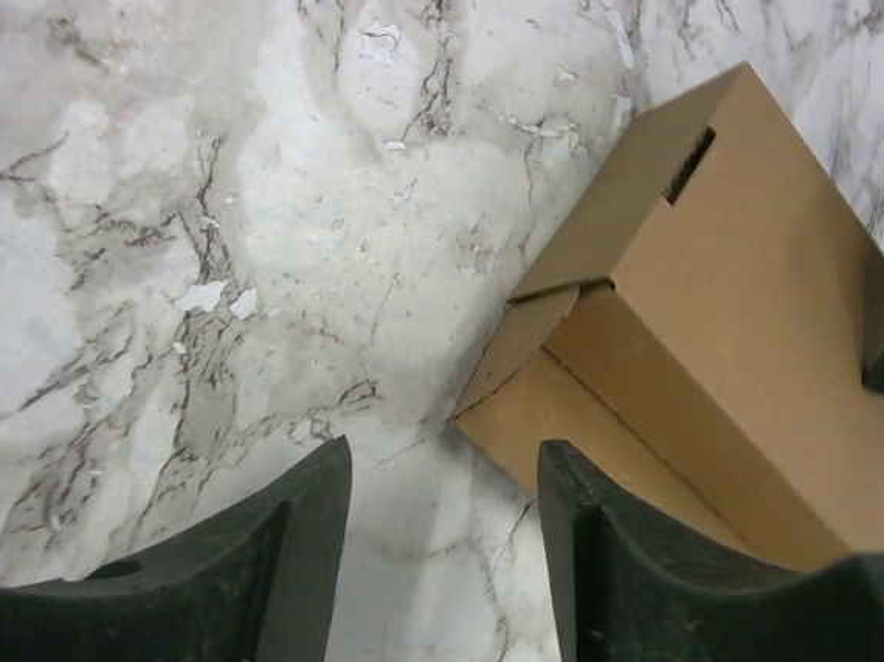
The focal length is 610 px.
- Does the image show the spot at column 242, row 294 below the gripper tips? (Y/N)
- N.
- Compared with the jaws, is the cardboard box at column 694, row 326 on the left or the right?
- Easy: right.
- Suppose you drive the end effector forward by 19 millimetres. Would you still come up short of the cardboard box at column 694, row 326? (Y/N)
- Y
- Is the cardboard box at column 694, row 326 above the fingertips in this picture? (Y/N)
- Y.
